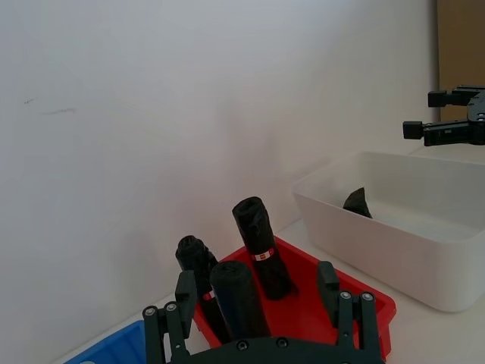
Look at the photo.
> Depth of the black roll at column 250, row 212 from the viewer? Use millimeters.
392 mm.
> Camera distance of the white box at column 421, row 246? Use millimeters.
325 mm.
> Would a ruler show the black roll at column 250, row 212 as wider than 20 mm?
Yep.
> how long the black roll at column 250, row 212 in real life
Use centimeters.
15.6 cm.
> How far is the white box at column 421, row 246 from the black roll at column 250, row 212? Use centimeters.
20.0 cm.
